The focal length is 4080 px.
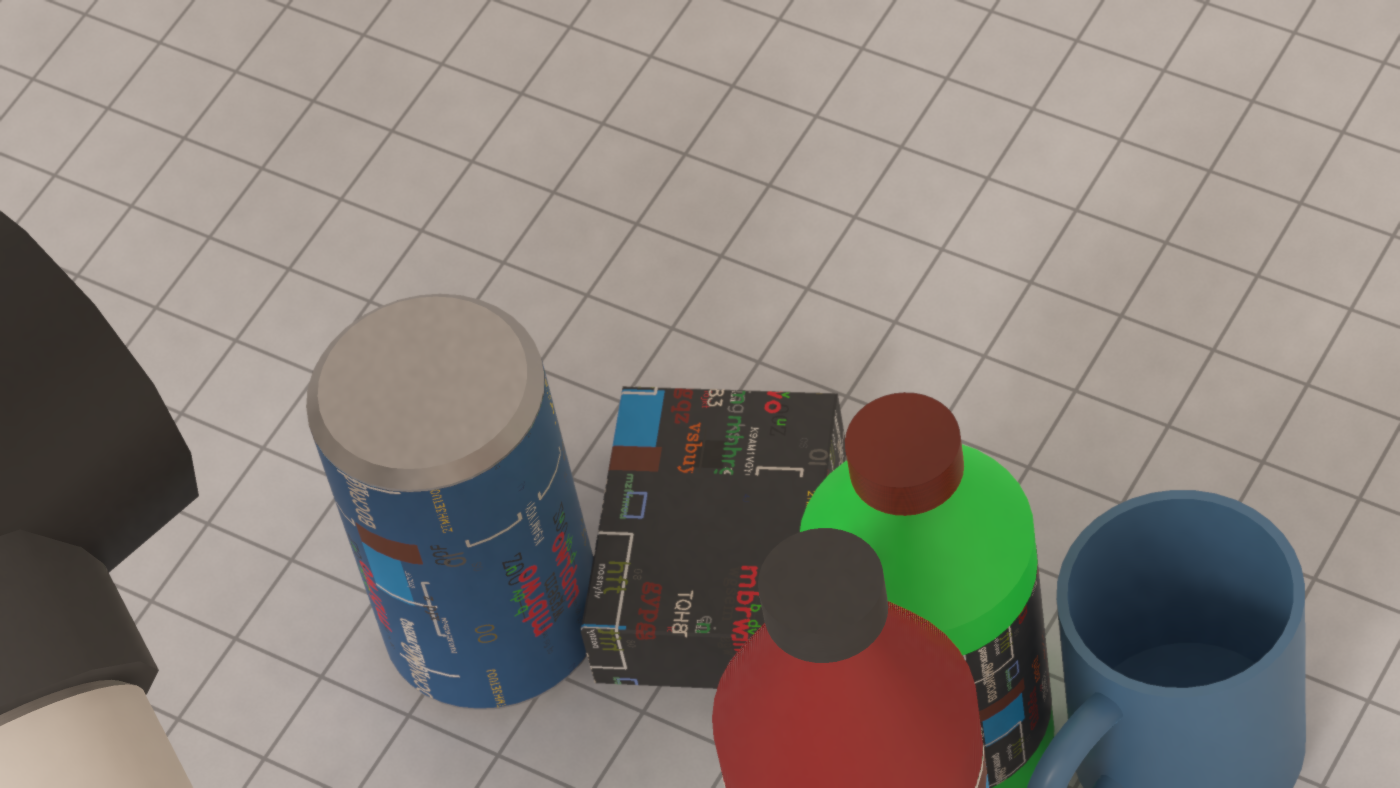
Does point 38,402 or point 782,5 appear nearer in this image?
point 38,402

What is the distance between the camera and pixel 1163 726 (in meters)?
1.088

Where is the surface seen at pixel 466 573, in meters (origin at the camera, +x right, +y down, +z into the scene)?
(-0.065, 0.050, 1.129)

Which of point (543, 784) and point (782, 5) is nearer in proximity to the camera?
point (543, 784)

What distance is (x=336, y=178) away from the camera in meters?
1.317

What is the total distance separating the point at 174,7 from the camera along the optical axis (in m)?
1.370

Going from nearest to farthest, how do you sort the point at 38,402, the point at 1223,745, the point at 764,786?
the point at 38,402 → the point at 764,786 → the point at 1223,745

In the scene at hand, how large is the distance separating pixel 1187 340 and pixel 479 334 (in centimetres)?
24.1

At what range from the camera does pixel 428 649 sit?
1.165m

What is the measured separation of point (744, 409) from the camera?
3.958ft

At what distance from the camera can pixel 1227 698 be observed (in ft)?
3.537

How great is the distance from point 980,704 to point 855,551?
145 millimetres

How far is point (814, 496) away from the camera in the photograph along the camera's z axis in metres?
1.095

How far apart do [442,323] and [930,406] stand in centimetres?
14.8

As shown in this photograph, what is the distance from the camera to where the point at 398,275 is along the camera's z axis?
1291 millimetres

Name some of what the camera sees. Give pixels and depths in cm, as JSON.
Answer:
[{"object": "box", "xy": [698, 524], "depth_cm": 118.4}]

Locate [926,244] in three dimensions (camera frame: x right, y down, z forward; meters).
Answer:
(0.071, -0.047, 1.272)

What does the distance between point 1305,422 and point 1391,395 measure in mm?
27
